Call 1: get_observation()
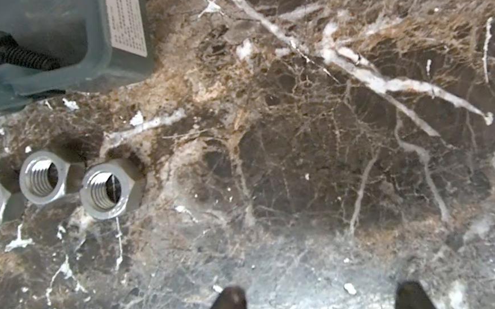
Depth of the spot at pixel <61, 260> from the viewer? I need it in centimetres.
About 22 cm

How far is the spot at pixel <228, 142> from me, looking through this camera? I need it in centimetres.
About 19 cm

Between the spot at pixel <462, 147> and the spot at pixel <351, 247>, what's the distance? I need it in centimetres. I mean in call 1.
About 6 cm

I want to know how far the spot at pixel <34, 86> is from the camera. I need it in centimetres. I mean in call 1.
About 16 cm

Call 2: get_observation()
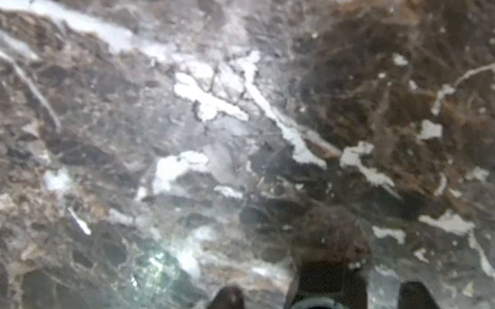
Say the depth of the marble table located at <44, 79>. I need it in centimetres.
About 11 cm

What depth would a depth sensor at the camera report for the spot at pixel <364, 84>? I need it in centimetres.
About 8 cm

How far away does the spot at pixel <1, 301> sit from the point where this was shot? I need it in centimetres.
About 16 cm

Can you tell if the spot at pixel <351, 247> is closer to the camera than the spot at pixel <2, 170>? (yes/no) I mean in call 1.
Yes

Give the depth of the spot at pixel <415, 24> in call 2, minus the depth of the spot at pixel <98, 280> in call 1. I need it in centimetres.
-14 cm

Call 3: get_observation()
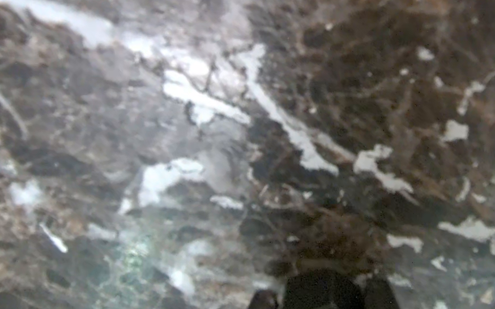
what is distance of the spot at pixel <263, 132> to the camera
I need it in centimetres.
About 9 cm

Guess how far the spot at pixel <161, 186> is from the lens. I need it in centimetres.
About 10 cm

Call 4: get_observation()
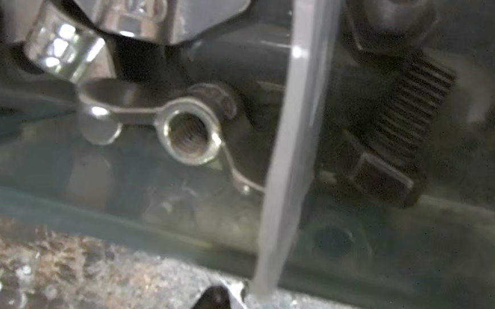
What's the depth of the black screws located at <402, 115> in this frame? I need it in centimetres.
About 9 cm

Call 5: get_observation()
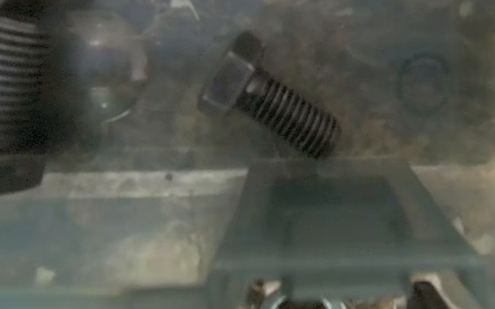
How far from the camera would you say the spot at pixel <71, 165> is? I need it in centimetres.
About 11 cm

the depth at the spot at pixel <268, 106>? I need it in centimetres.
About 9 cm

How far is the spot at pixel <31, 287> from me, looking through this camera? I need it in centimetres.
About 7 cm

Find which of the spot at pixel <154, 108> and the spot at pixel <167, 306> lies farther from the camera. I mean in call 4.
The spot at pixel <167, 306>

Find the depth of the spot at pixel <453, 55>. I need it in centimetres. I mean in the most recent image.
About 9 cm

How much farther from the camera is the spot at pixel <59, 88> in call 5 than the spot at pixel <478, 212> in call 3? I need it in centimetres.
2 cm

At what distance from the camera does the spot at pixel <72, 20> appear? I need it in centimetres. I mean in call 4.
About 11 cm

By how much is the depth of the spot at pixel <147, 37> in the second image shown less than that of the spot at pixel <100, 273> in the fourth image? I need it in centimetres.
5 cm

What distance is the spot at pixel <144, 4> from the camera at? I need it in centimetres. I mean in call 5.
About 10 cm

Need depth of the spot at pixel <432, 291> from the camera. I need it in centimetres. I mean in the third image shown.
About 10 cm

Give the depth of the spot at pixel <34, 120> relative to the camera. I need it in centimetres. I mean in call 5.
About 10 cm

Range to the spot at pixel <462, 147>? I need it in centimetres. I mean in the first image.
About 16 cm

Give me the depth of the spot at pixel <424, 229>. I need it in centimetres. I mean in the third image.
About 9 cm

